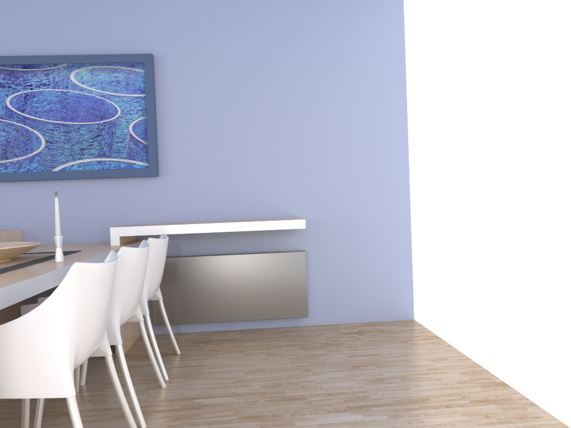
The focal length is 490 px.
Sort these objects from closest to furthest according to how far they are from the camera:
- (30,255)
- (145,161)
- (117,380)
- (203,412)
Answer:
(117,380)
(203,412)
(30,255)
(145,161)

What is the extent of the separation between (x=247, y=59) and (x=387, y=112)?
1.15 m

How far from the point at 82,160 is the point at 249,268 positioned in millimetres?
1457

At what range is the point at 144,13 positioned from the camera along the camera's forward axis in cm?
370

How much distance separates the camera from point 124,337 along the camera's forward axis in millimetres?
3291

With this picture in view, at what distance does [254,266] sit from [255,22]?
1.85m

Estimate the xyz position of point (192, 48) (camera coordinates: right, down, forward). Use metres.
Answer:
(-0.70, -1.25, 3.73)

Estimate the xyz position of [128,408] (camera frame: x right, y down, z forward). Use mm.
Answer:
(-645, 801, 2032)

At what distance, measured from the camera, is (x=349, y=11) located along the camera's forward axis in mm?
3811

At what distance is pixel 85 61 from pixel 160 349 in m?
2.14

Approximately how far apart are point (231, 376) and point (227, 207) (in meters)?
1.40

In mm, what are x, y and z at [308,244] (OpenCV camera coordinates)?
(174, 235, 3821)

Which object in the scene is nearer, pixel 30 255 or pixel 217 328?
pixel 30 255

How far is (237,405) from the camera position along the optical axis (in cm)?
236

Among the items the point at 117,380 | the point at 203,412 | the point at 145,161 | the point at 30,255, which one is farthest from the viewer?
the point at 145,161

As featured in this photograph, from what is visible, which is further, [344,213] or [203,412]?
[344,213]

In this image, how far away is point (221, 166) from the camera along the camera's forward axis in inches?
148

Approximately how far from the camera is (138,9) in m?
3.70

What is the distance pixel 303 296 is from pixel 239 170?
1073mm

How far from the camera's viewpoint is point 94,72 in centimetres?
361

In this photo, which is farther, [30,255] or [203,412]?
[30,255]

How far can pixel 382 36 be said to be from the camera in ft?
12.6

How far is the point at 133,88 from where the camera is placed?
3.64 metres
